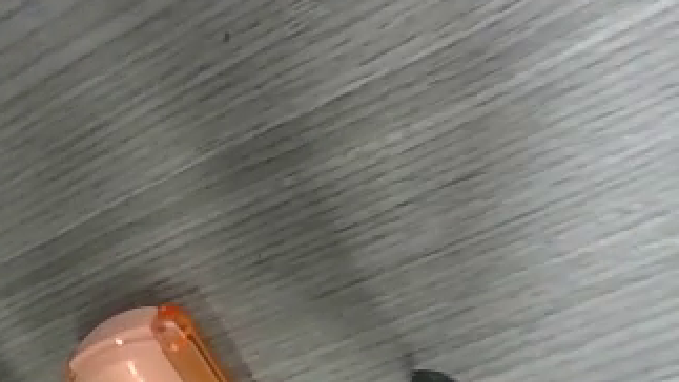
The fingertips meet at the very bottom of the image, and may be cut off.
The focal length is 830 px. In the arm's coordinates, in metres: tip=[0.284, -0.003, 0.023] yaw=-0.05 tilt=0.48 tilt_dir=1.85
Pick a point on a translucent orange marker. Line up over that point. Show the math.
Translucent orange marker: pixel (143, 376)
Where the gripper would land: (209, 375)
Gap right in the picture: about -0.011 m
Gap up in the picture: about 0.000 m
Picture right, in the arm's axes = (cos(yaw), sin(yaw)) = (cos(-0.05), sin(-0.05)) = (0.999, -0.050)
Picture up, in the arm's axes = (-sin(yaw), cos(yaw)) = (0.050, 0.999)
Move = gap right * picture right + gap up * picture up = -0.011 * (0.999, -0.050) + 0.000 * (0.050, 0.999) = (-0.011, 0.001) m
Goal = tip + move = (0.284, -0.003) + (-0.011, 0.001) = (0.273, -0.002) m
Length of the move = sqrt((-0.011)^2 + 0.001^2) = 0.011 m
Lined up before the move (within 0.02 m)? 0.011 < 0.02, so yes
